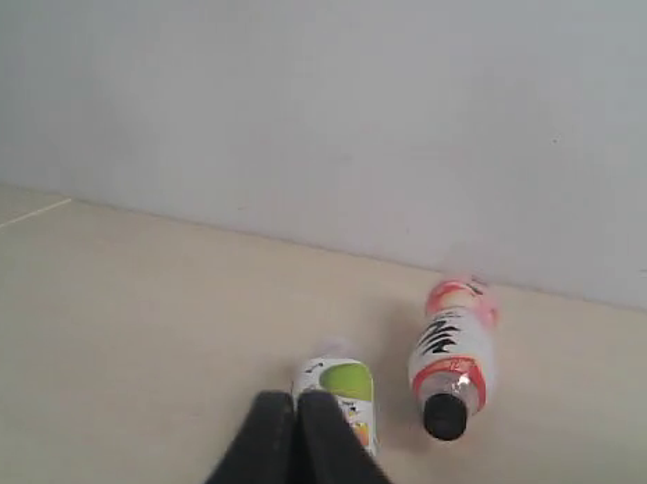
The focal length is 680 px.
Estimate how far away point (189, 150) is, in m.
0.930
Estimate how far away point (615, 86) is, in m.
0.615
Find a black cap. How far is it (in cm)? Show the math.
Location: (443, 409)
Endpoints: (445, 394), (445, 440)
Span in the image = 440 − 394 = 46 px
Physical span ≈ 3.2 cm
Depth = focal length × physical span / span in the image = 680 × 3.2 / 46 = 47.3 cm
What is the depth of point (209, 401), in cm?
58.9
